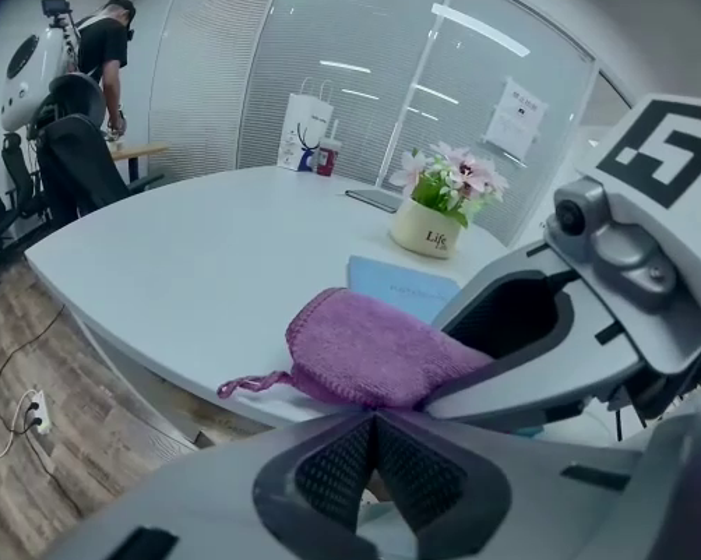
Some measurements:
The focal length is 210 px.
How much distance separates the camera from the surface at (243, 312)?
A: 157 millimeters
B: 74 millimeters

A: 157 millimeters

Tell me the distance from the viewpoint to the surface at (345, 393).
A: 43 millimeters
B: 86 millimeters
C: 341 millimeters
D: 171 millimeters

B: 86 millimeters

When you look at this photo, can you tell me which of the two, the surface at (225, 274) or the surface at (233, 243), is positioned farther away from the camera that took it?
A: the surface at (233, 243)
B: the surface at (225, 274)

A: the surface at (233, 243)

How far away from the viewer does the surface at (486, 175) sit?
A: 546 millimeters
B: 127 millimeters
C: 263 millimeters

C: 263 millimeters

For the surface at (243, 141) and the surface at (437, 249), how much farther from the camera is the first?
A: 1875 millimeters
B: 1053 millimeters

B: 1053 millimeters

